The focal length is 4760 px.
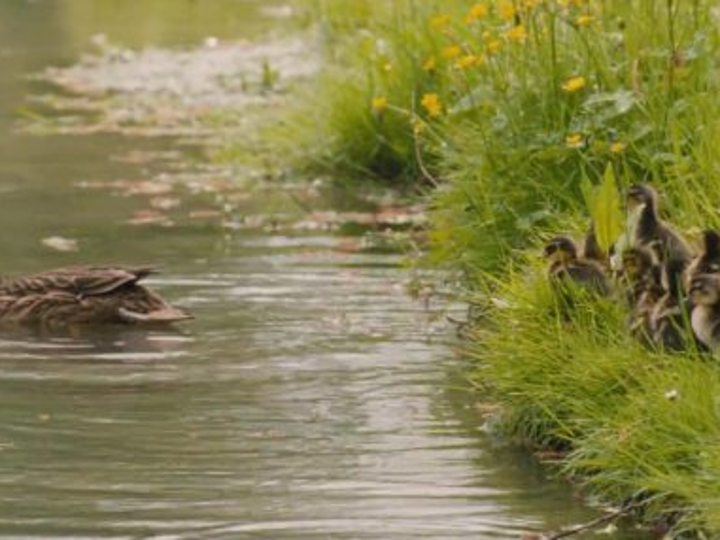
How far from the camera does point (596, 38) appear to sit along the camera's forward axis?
1995cm

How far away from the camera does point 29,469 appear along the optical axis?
50.5 ft

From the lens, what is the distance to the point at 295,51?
123 feet

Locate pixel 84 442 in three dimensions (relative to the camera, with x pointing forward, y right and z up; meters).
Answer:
(16.11, -0.93, -0.59)

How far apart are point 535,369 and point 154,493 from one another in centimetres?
191

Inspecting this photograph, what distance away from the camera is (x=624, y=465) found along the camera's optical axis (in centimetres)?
1442

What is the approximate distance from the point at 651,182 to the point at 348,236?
234 inches

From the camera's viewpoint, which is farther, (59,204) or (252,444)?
(59,204)

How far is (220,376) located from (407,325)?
1.82 metres

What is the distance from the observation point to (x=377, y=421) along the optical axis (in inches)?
657

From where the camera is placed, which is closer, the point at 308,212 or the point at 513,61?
the point at 513,61

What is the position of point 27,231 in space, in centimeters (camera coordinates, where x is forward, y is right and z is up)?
(2527, -177, 21)

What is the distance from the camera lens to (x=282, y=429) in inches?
650

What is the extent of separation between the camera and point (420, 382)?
58.5 feet

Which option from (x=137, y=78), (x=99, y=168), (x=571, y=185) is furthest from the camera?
(x=137, y=78)

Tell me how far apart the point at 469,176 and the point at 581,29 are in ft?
2.69

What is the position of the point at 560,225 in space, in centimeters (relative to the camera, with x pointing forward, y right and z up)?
(1853, 78, 17)

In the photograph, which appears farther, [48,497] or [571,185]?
[571,185]

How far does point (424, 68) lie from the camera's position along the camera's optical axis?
2501 centimetres

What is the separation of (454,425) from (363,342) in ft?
9.08

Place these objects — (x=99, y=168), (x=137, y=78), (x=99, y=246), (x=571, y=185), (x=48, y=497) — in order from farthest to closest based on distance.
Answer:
(x=137, y=78), (x=99, y=168), (x=99, y=246), (x=571, y=185), (x=48, y=497)

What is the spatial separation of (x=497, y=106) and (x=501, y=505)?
5458 millimetres

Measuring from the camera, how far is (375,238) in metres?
24.1
